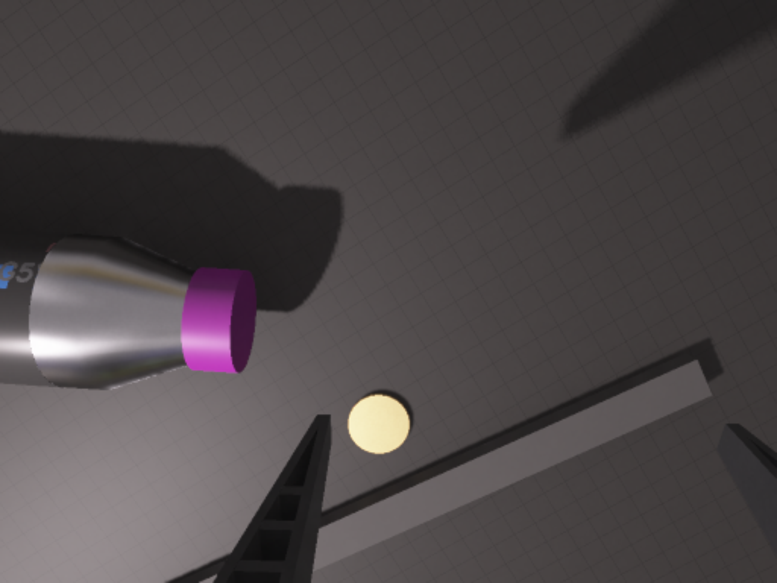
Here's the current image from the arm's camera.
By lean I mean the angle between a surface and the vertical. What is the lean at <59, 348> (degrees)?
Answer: 76
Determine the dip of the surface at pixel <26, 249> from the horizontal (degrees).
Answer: 57
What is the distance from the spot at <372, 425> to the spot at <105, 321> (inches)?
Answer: 3.5
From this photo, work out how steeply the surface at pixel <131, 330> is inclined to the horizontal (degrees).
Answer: 21
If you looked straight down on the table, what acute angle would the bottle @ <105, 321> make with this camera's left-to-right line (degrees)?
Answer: 4
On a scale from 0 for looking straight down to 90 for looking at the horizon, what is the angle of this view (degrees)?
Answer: 9
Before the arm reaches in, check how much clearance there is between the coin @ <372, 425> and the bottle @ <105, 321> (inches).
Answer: 1.6
